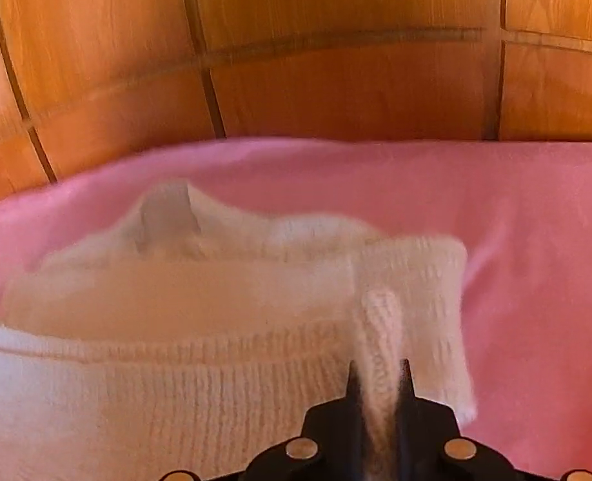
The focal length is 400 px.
Relative to the camera, point (233, 107) sits at a depth of 52.5 centimetres.
Seen from the camera, point (362, 66) lies at a depth of 46.3 centimetres.
Seen from the camera, of point (258, 207) and point (513, 133) the further one is point (513, 133).
The Euclidean distance from point (362, 66) to point (513, 133) measures 22.6 centimetres.
